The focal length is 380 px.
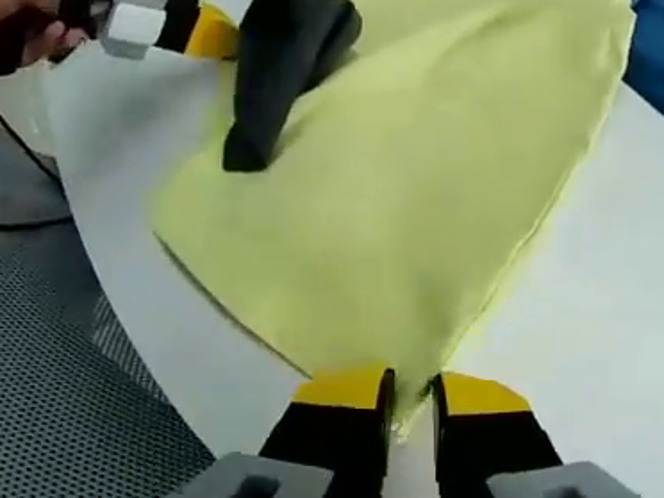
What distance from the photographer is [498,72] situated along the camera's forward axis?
0.526 feet

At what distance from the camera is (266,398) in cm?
13.4

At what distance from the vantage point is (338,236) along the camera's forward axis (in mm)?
149

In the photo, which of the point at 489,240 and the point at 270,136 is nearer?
the point at 489,240

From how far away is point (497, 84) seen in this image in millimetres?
158

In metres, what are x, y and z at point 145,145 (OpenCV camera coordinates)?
(-0.118, -0.058, 0.207)

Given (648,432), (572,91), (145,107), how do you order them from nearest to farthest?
(648,432) < (572,91) < (145,107)

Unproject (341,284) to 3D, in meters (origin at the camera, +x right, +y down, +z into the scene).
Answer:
(0.004, 0.013, 0.142)

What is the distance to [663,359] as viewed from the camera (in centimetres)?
9.8

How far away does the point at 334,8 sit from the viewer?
147 millimetres

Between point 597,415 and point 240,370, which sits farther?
point 240,370

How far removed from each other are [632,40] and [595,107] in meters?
0.079

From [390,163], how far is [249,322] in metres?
0.088

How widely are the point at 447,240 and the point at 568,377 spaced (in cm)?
7.0

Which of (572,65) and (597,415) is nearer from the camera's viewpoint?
(597,415)

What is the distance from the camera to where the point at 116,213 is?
0.192m

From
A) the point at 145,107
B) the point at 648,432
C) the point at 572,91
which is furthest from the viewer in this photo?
the point at 145,107

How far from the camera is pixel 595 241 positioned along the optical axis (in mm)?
122

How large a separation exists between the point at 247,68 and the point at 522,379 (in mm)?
174

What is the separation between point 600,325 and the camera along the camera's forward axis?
11.1cm

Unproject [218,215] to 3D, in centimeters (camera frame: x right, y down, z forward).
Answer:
(-5.3, -1.4, 16.9)

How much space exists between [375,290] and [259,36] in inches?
5.10

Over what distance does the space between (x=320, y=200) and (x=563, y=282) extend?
103 mm
